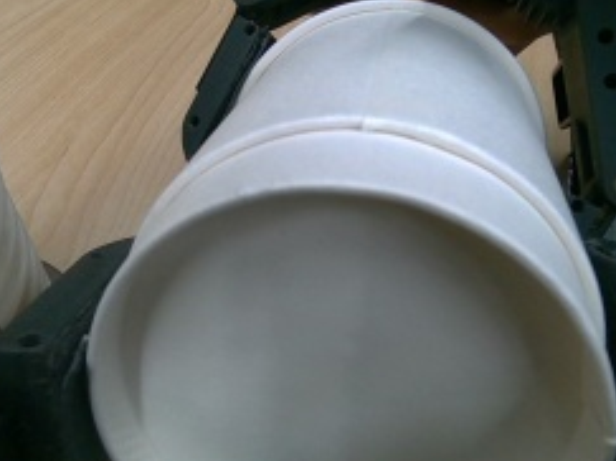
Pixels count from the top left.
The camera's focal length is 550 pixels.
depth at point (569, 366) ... 6.6 cm
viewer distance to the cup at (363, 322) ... 6.6 cm
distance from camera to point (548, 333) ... 6.5 cm
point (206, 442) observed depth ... 7.6 cm
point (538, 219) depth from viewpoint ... 6.5 cm
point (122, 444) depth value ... 7.5 cm
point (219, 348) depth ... 7.0 cm
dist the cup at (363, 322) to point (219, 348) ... 1.9 cm
